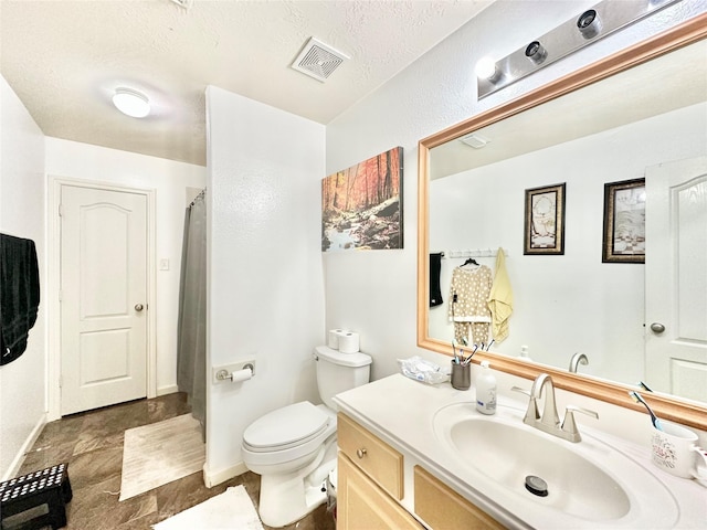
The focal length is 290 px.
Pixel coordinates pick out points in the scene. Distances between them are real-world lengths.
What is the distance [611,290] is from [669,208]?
264 mm

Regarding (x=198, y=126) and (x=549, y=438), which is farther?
(x=198, y=126)

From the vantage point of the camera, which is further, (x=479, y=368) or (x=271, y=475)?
(x=271, y=475)

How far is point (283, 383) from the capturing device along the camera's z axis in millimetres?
1927

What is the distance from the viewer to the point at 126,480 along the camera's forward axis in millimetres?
1709

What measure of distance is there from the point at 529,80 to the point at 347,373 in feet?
5.23

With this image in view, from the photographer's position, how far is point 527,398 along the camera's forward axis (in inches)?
41.6

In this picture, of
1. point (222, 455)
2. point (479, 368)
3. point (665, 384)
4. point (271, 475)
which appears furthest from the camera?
point (222, 455)

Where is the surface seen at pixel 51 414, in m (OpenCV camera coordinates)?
(-2.49, 1.23, 2.37)

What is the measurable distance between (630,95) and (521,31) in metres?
0.46

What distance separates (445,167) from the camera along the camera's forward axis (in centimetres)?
134

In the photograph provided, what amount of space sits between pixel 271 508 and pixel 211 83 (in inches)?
90.5

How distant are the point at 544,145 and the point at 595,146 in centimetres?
16

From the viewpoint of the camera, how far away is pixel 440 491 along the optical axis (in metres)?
0.73

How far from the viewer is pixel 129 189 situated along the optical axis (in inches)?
105

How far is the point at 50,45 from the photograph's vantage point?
136cm

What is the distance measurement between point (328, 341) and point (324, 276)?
468 millimetres

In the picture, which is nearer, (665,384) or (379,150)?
(665,384)

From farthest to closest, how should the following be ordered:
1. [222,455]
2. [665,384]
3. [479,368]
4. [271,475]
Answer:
1. [222,455]
2. [271,475]
3. [479,368]
4. [665,384]

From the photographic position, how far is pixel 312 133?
2074 millimetres

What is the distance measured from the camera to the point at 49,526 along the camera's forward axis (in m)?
1.38

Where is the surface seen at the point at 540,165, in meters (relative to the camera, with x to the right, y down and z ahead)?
(0.69, -0.37, 1.05)

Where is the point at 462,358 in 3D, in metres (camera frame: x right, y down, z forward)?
(0.46, 0.40, 1.22)
